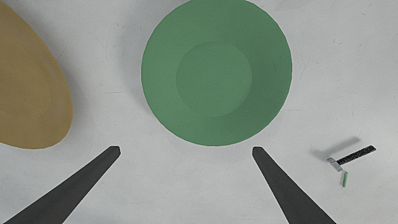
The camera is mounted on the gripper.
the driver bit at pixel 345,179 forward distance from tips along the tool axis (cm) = 10.1
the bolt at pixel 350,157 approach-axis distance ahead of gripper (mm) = 89
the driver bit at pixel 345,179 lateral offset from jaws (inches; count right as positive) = +9.3
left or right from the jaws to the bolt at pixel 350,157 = right
